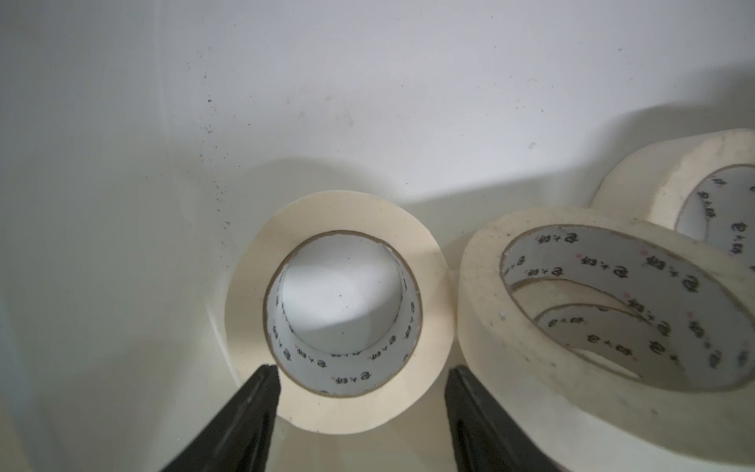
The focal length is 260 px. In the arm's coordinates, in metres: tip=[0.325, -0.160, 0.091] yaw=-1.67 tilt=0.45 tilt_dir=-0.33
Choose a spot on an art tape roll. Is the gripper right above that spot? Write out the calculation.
Art tape roll: at (342, 258)
Where the gripper would land: (357, 313)
Error right in the picture ≈ -0.009 m
Error up in the picture ≈ 0.033 m
Picture right, in the arm's axes = (cos(yaw), sin(yaw)) = (cos(-1.67), sin(-1.67)) = (-0.099, -0.995)
Picture up, in the arm's axes = (-sin(yaw), cos(yaw)) = (0.995, -0.099)
Move = error right × picture right + error up × picture up = -0.009 × (-0.099, -0.995) + 0.033 × (0.995, -0.099) = (0.034, 0.006) m
New position = tip + move = (0.325, -0.160) + (0.034, 0.006) = (0.359, -0.154) m
Distance to move = √(0.034² + 0.006²) = 0.035 m
Lined up (within 0.02 m)? 0.035 ≥ 0.02, so no
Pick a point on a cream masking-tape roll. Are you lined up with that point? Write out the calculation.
Cream masking-tape roll: at (682, 184)
Where the gripper would land: (357, 313)
Error right in the picture ≈ 0.173 m
Error up in the picture ≈ 0.071 m
Picture right, in the arm's axes = (cos(yaw), sin(yaw)) = (cos(-1.67), sin(-1.67)) = (-0.099, -0.995)
Picture up, in the arm's axes = (-sin(yaw), cos(yaw)) = (0.995, -0.099)
Move = error right × picture right + error up × picture up = 0.173 × (-0.099, -0.995) + 0.071 × (0.995, -0.099) = (0.054, -0.179) m
New position = tip + move = (0.325, -0.160) + (0.054, -0.179) = (0.379, -0.339) m
Distance to move = √(0.054² + (-0.179)²) = 0.187 m
Lined up (within 0.02 m)? 0.187 ≥ 0.02, so no
